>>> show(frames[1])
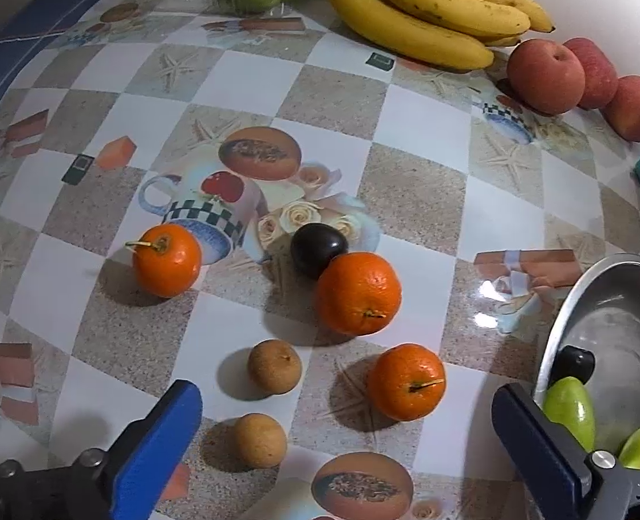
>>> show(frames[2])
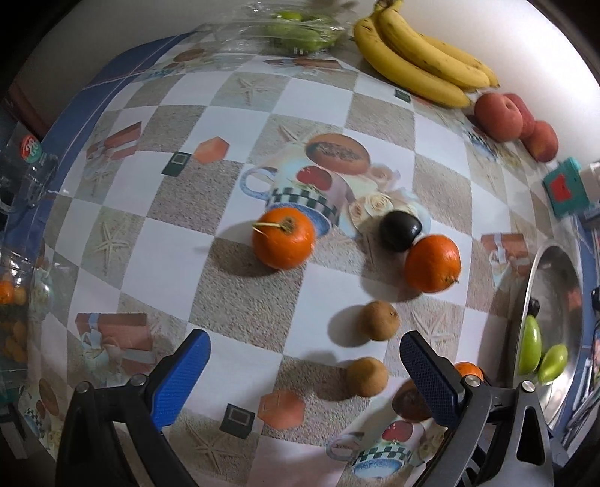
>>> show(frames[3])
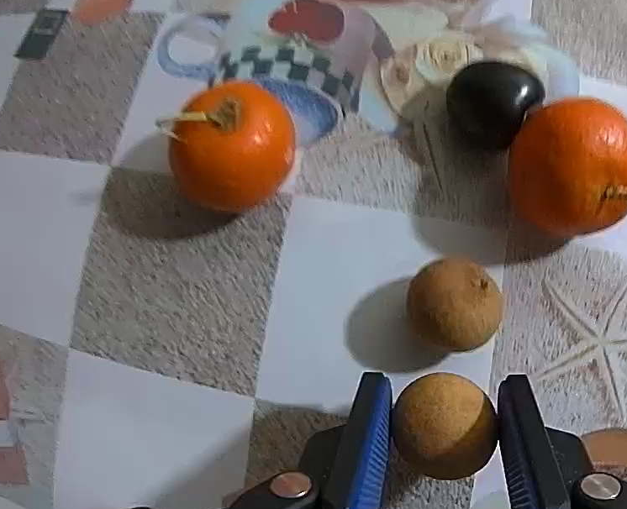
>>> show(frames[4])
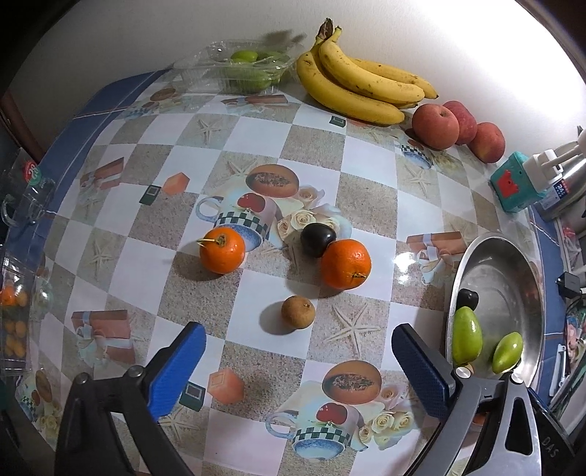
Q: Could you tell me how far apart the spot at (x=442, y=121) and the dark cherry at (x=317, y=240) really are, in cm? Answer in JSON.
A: {"value_cm": 25.4}
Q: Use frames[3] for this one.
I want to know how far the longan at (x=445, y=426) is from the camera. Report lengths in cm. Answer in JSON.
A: {"value_cm": 10.6}
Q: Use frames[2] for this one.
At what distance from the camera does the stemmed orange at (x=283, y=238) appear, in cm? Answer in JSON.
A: {"value_cm": 12.1}
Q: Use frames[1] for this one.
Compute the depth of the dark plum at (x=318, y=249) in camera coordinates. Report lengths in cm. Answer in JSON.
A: {"value_cm": 17.0}
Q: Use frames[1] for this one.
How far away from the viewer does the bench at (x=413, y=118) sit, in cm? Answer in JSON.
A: {"value_cm": 22.9}
